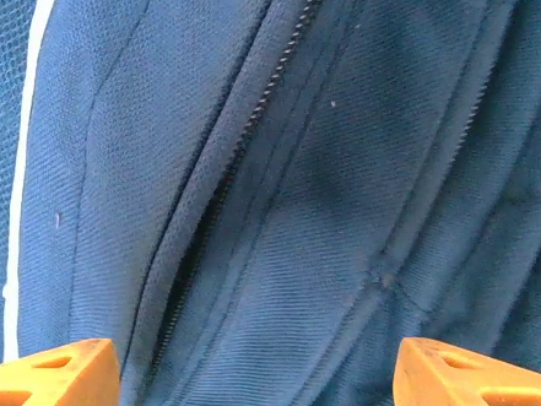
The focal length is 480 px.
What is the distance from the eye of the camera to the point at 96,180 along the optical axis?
10.3cm

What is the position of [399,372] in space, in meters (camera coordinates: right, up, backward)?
(0.025, -0.032, -0.094)

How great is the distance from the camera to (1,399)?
0.072 metres

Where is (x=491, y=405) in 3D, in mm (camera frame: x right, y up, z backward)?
(33, -30, -74)

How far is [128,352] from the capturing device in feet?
0.382

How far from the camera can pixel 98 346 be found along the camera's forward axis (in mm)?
86

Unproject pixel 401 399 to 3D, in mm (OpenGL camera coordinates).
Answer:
(25, -37, -93)

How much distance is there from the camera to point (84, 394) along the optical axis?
78 mm

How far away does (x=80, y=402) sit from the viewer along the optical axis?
7.6 centimetres

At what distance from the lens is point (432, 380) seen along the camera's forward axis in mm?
78

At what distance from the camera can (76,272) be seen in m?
0.112

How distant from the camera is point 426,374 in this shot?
0.080 metres
